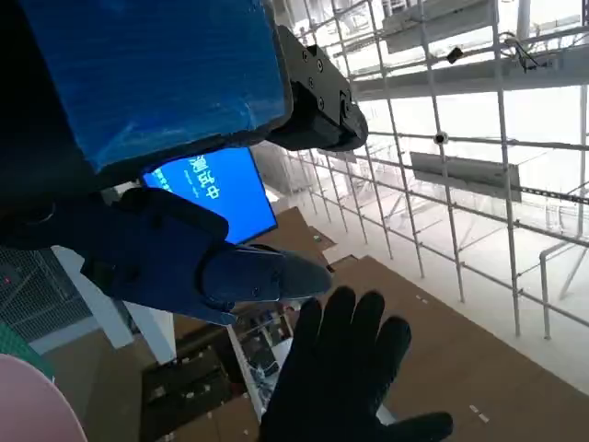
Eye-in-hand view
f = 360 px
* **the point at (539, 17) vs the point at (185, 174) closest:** point at (185, 174)
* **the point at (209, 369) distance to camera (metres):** 2.9
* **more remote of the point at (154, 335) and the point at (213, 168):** point at (213, 168)
